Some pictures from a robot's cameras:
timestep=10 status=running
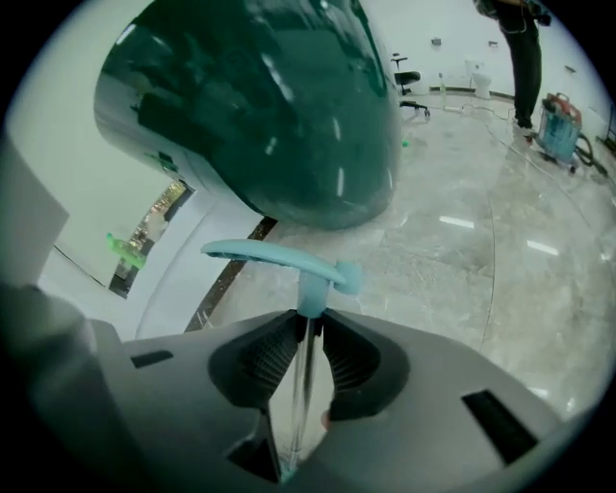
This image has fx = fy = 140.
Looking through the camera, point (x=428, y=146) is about seventy centimetres away.
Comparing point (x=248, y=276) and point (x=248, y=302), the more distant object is point (x=248, y=276).
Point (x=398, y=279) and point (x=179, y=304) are ninety-eight centimetres apart.
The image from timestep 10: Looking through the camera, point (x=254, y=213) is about seventy-eight centimetres away.
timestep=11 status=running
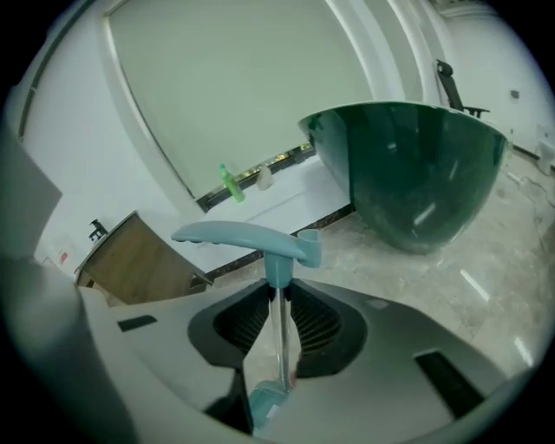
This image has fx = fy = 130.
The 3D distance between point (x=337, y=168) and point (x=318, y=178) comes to thirty-nine centimetres.
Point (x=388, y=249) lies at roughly sixty centimetres from the camera.
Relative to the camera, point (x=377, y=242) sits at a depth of sixty-seven centimetres.
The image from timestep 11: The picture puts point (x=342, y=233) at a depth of eighty-four centimetres.
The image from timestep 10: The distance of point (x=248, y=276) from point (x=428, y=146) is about one hundred thirty-eight centimetres.
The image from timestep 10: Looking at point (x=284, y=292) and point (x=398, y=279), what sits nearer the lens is point (x=398, y=279).
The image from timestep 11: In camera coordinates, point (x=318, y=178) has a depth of seventy-four centimetres.
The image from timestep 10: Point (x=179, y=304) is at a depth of fifty-seven centimetres.
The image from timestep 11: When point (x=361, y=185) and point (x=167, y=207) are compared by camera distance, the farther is point (x=167, y=207).
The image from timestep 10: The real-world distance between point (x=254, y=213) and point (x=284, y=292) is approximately forty-seven centimetres.
